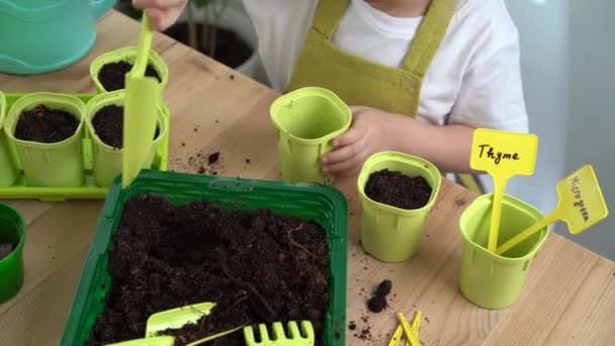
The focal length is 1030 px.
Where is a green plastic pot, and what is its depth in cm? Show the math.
Location: (491, 266)
Edge pixels: (486, 308), (508, 195)
Apparent span = sqrt((508 - 486)**2 + (308 - 195)**2) = 115 px
True span ~ 10.8 cm
Distance = focal length * true span / apparent span = 1030 * 10.8 / 115 = 96.7 cm
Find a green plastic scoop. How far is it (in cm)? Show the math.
Location: (140, 109)
Edge pixels: (125, 186), (144, 12)
Apparent span = sqrt((144 - 125)**2 + (186 - 12)**2) = 175 px
True span ~ 15.5 cm
Distance = focal length * true span / apparent span = 1030 * 15.5 / 175 = 91.2 cm
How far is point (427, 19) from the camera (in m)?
1.17
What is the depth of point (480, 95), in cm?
118.9
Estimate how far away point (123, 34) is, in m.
1.25
